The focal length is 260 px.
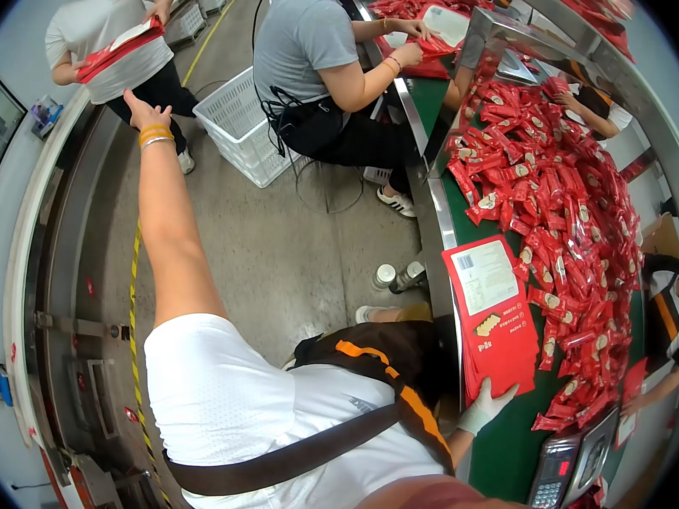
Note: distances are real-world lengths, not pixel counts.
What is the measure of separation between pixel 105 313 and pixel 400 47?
194.3 cm

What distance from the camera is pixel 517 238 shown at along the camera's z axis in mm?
586

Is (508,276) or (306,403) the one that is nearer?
(306,403)

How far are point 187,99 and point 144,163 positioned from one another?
3.729 feet

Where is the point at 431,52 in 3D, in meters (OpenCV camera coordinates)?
(0.280, -0.597, 0.565)

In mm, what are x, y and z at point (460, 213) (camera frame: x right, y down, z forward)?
(303, -101, 595)

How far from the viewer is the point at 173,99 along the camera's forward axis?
95.3 centimetres

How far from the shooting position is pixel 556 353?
482 mm

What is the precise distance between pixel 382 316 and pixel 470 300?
482 mm

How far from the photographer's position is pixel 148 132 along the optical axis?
0.995ft

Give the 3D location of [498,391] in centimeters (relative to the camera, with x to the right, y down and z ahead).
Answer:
(36.0, 30.4, 44.3)

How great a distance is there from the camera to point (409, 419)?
255mm

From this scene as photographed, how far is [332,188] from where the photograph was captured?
4.420ft

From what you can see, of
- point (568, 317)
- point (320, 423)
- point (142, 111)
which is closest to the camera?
point (320, 423)

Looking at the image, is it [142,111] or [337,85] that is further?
[337,85]

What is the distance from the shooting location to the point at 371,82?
1.820 feet

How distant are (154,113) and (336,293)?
3.349 ft

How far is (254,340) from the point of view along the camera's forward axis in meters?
1.141

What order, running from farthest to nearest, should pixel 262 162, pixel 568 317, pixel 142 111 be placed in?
pixel 262 162
pixel 568 317
pixel 142 111

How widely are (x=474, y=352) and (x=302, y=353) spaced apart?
37.9 centimetres

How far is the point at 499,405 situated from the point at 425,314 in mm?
403

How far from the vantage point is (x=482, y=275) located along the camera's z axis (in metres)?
0.538

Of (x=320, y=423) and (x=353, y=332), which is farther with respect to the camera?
(x=353, y=332)
